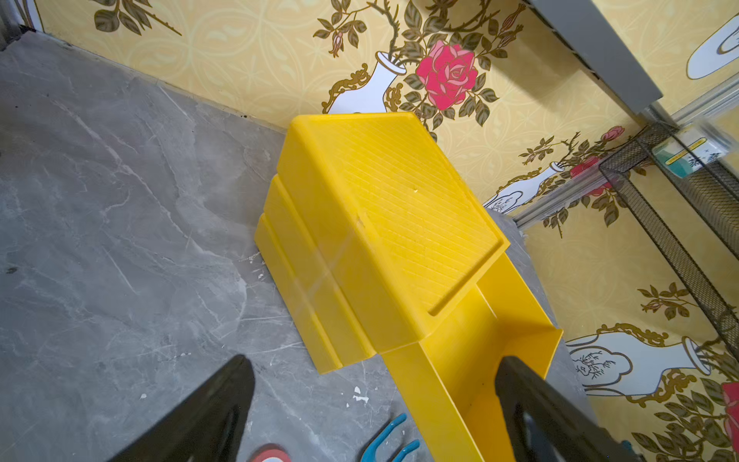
Input: depth from camera for the point at column 669, row 392
In cm, please. Just the number.
Output: 54.7
Input: Checking: how far is the point at column 290, row 302 from my camera right now in cm? Just the number.
Output: 33.7
Input: Find the real distance, not the image one, between the point at column 212, row 19 and the point at column 463, row 101. In cm, please. Just the number.
Output: 46.5
Input: Estimate how far from the lens the point at column 463, row 101 is. In cm, please. Just the number.
Output: 54.2
Input: What's the range from the camera to the point at column 433, row 32 in cm? Just the number.
Output: 43.8
Input: depth of the point at column 212, row 19
In cm, please. Just the number.
Output: 39.7
